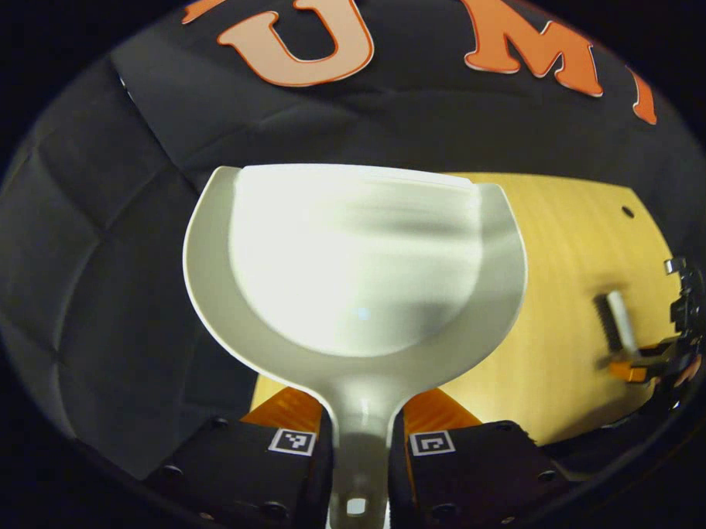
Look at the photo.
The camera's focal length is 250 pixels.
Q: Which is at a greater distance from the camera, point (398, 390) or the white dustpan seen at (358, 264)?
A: white dustpan seen at (358, 264)
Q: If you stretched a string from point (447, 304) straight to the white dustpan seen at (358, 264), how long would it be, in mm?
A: 66
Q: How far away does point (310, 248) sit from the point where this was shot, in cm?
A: 16.3
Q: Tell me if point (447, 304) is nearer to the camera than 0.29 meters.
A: Yes
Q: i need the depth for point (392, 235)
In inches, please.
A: 6.5
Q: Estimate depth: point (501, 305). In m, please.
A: 0.126
